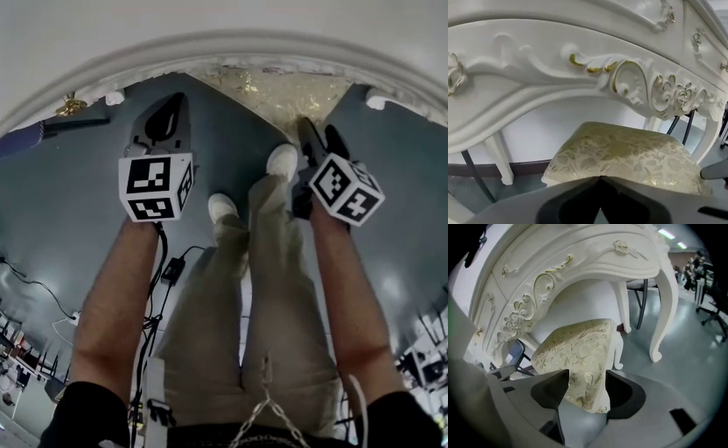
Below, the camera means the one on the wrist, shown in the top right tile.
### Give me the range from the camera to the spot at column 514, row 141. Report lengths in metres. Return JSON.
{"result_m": 0.516}

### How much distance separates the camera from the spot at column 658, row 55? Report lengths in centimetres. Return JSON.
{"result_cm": 10.6}

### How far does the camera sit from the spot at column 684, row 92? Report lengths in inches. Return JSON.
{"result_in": 5.4}

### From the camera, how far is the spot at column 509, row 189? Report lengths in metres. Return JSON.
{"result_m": 0.487}

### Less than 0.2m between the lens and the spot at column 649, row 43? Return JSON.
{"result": true}

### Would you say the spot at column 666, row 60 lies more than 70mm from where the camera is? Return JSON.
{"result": true}

